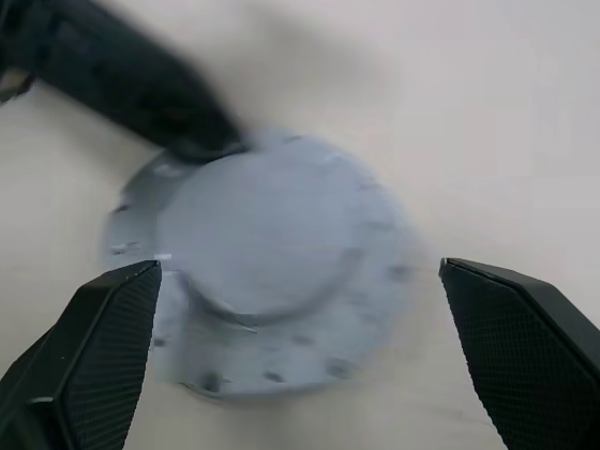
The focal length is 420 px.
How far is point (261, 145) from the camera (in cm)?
15.1
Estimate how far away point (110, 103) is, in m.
0.129
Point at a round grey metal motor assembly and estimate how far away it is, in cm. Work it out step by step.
Location: (276, 238)
Edge pixels: (235, 155), (286, 391)
Size in pixels = √((286 − 235)² + (391 − 155)²) = 241 px
Real size ≈ 7.8 cm
Distance = focal length × real size ÷ size in pixels = 420 × 7.8 ÷ 241 = 13.6 cm
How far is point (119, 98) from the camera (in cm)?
12.8
